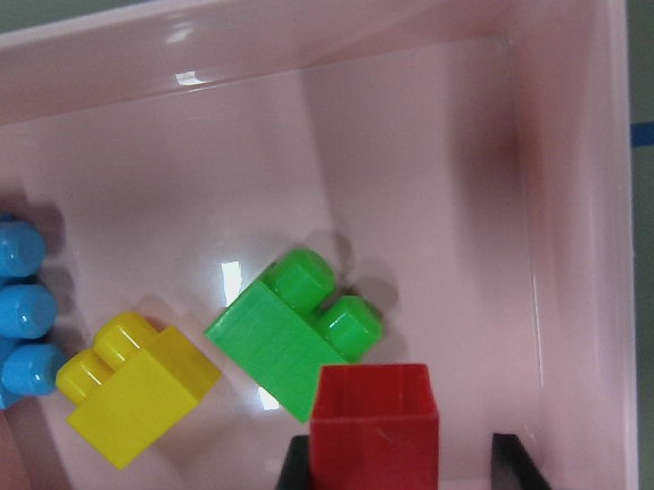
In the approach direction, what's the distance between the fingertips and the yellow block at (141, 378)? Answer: 92 mm along the approach axis.
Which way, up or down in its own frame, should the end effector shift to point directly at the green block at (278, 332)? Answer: Move the gripper up.
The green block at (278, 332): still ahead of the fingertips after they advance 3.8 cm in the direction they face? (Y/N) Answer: Y.
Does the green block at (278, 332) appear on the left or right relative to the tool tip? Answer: Left, judging by the image.
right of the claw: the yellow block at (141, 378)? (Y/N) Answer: N.
